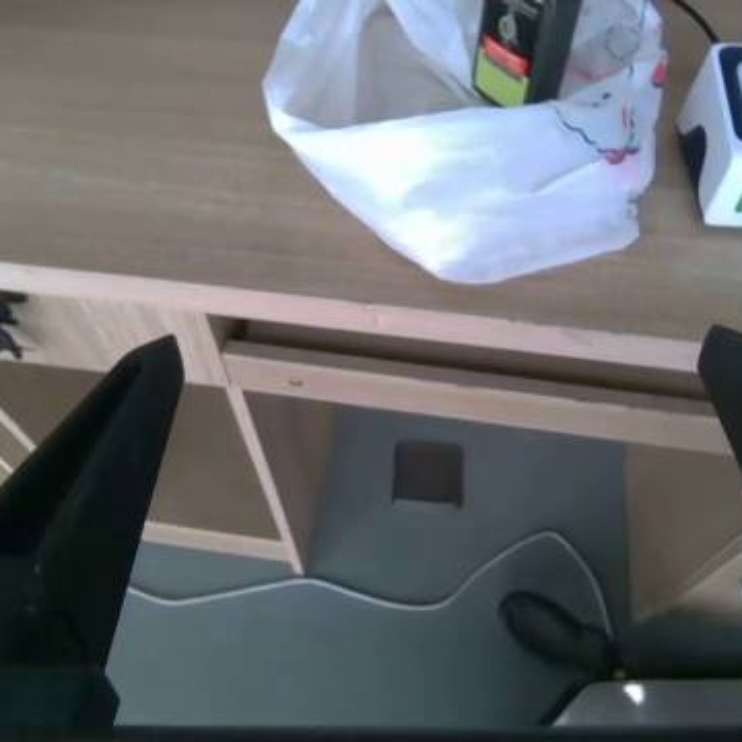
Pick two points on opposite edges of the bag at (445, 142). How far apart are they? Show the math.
True size ≈ 23.3 cm
Endpoints: (283, 142), (654, 142)
Size in pixels = 654 − 283 = 371 px
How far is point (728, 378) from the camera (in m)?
0.119
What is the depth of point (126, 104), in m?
0.519
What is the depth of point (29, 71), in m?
0.542
